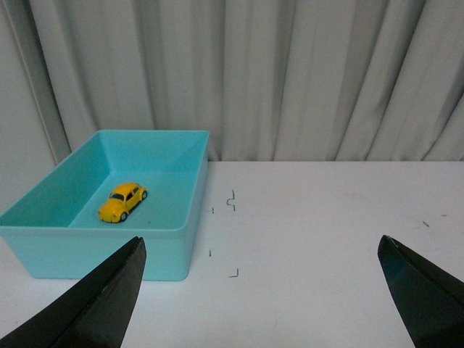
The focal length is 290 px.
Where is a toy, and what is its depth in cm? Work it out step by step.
Location: (126, 195)
Endpoints: (104, 220), (138, 184)
Size in pixels = √((138 − 104)² + (220 − 184)²) = 50 px
Physical size ≈ 8.5 cm
Distance = focal length × physical size ÷ size in pixels = 290 × 8.5 ÷ 50 = 49.3 cm
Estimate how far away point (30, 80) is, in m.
0.489
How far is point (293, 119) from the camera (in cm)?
57.5
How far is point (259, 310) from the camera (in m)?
0.362
